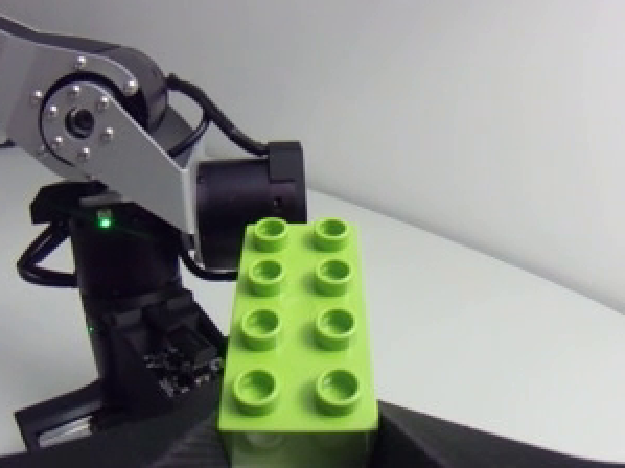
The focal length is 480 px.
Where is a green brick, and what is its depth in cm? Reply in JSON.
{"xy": [297, 412], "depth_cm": 9.6}
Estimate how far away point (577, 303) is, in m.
0.651
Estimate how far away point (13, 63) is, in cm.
17.5
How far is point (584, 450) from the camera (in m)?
0.389
